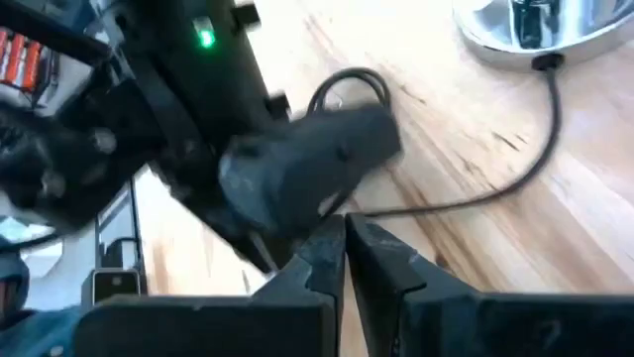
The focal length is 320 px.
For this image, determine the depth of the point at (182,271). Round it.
approximately 31 cm
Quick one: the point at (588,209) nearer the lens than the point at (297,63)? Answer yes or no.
yes
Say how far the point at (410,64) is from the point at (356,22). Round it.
approximately 7 cm
